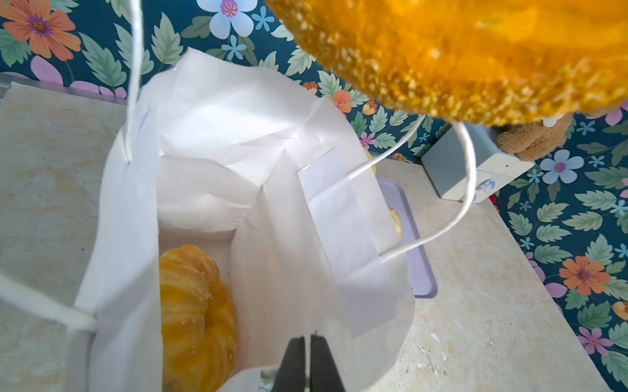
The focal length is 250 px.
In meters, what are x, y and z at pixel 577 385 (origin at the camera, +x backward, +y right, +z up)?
(-0.507, 0.542, -0.366)

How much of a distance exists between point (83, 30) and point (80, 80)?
8.4 centimetres

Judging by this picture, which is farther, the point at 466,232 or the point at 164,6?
the point at 466,232

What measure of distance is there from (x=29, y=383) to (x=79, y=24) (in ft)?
1.422

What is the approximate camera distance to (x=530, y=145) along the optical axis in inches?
22.48

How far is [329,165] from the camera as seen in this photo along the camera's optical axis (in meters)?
0.189

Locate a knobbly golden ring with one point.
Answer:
(195, 320)

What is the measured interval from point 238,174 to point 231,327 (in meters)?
0.128

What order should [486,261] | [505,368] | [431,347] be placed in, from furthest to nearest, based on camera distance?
[486,261] > [505,368] > [431,347]

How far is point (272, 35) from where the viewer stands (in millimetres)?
436

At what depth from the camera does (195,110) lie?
16.0cm

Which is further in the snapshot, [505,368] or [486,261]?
[486,261]

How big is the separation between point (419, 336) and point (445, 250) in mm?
223

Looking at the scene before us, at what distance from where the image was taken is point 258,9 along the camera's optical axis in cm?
40.3

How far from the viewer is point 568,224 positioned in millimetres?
664

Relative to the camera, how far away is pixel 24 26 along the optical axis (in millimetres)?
362

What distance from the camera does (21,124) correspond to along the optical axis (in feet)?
1.157

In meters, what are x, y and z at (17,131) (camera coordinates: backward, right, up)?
(-0.345, -0.409, 0.084)

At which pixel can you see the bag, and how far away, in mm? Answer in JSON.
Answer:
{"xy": [235, 116], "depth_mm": 175}
